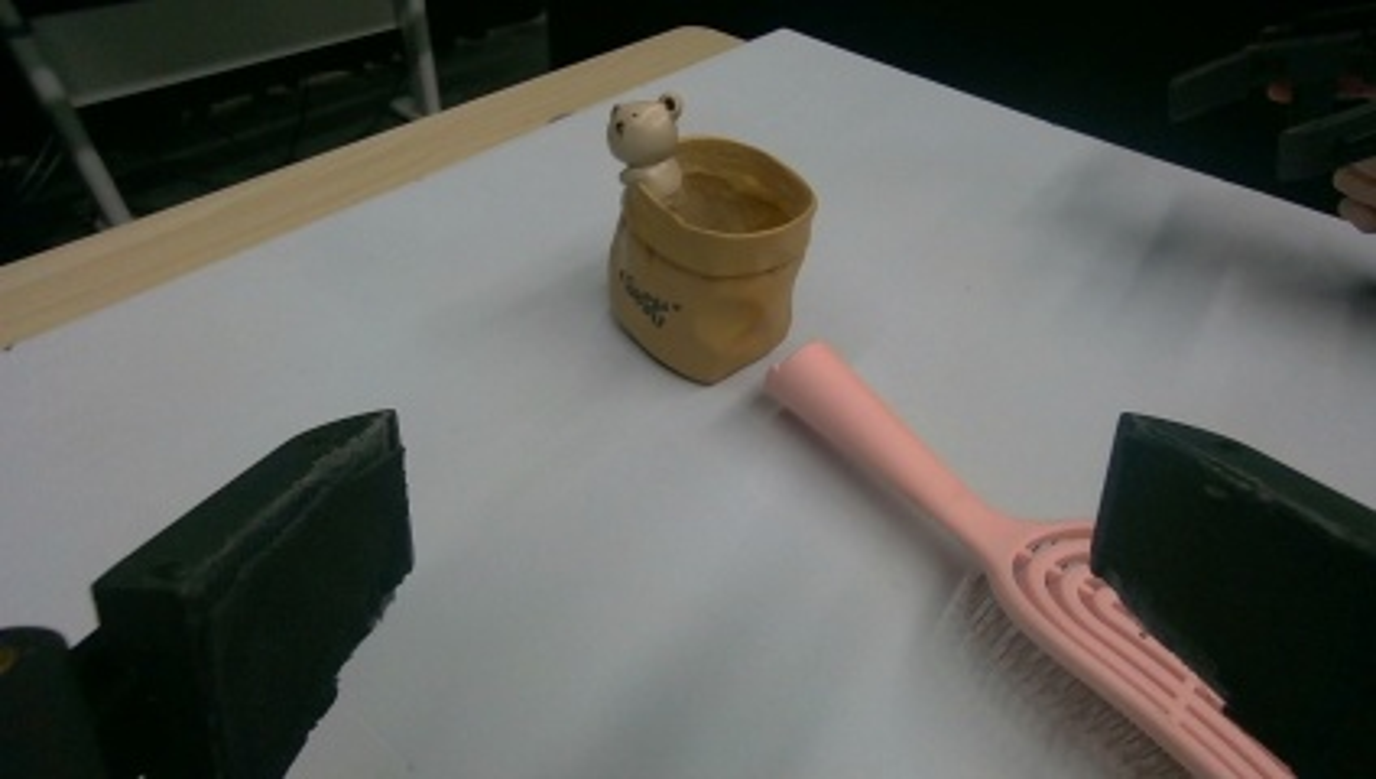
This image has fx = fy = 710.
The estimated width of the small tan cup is eight centimetres.
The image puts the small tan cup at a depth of twenty-six centimetres.
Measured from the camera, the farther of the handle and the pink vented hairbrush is the handle.
